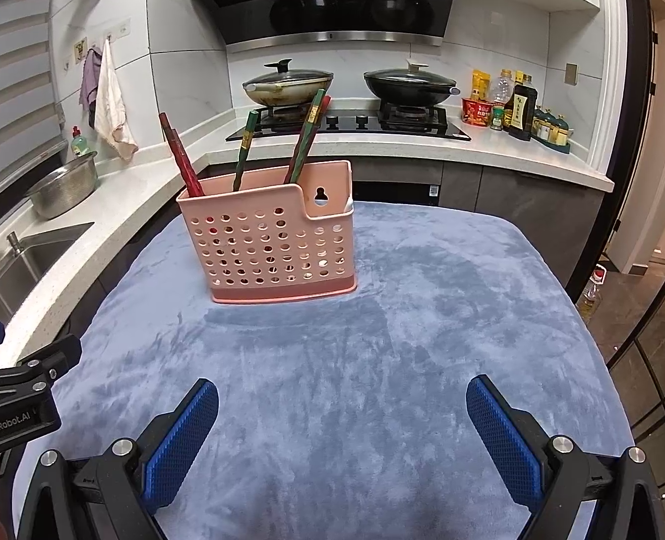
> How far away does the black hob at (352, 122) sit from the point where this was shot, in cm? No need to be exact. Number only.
95
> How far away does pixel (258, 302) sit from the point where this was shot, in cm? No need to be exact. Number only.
36
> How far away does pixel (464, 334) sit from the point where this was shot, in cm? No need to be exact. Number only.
30
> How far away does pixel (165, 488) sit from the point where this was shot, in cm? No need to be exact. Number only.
6
